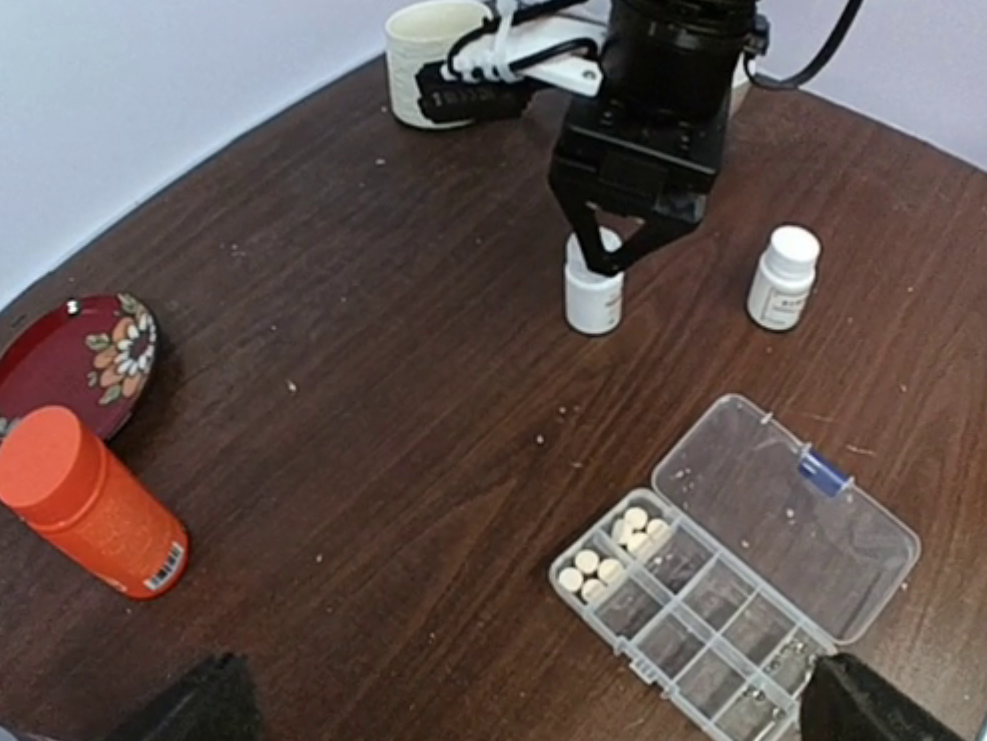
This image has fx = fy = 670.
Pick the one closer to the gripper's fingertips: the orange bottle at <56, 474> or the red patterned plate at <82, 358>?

orange bottle

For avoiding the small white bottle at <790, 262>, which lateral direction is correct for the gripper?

left

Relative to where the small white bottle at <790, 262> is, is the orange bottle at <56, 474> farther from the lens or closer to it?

closer

